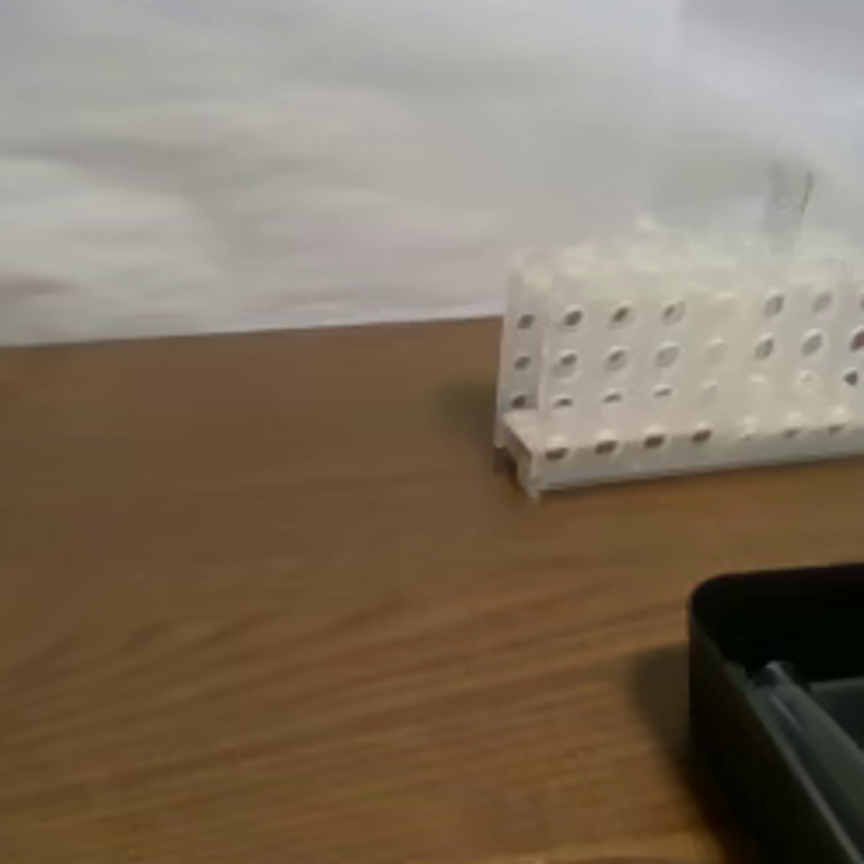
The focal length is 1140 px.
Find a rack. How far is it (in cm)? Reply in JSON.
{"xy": [722, 369], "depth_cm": 46.8}
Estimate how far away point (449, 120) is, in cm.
59.2
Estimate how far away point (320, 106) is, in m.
0.58
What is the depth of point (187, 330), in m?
0.64
